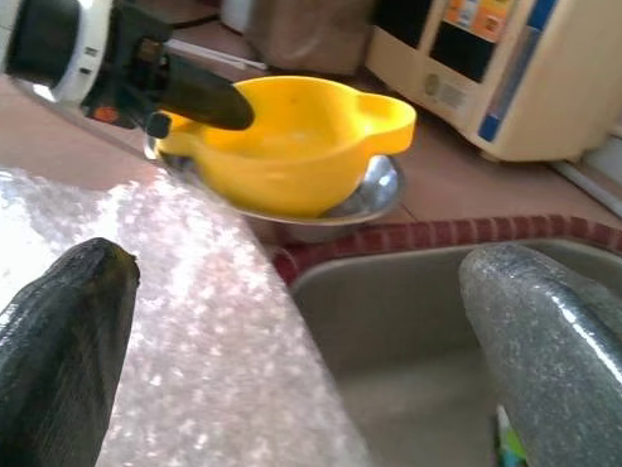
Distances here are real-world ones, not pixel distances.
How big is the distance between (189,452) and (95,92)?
0.583 ft

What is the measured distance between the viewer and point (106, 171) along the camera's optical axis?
1.028 feet

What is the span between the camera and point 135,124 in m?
0.26

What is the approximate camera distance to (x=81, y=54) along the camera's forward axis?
222 millimetres

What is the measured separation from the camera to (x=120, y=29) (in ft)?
0.77

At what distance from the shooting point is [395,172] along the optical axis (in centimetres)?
33.7

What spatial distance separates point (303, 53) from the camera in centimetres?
52.3

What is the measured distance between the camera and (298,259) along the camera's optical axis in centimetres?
29.7

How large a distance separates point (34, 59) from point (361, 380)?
0.32 meters

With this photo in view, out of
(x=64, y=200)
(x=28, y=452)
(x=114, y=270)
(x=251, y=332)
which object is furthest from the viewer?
(x=64, y=200)

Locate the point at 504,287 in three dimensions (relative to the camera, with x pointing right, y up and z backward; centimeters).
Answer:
(3.2, -0.9, -8.6)

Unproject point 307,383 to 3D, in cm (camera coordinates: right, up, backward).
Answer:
(-0.2, -5.3, -17.8)

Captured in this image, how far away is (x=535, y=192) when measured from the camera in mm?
437

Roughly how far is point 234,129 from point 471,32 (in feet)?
0.77

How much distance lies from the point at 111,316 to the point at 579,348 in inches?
2.72

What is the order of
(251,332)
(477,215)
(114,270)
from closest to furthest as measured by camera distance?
(114,270), (251,332), (477,215)

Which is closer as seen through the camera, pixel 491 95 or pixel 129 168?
pixel 129 168

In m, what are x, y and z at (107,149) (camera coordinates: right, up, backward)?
(-0.138, 0.057, -0.336)

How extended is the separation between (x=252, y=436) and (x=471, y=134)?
355mm

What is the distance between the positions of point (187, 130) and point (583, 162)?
16.15 inches

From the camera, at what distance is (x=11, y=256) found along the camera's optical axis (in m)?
0.20

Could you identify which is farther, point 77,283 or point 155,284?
point 155,284

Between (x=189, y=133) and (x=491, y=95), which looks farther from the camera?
(x=491, y=95)
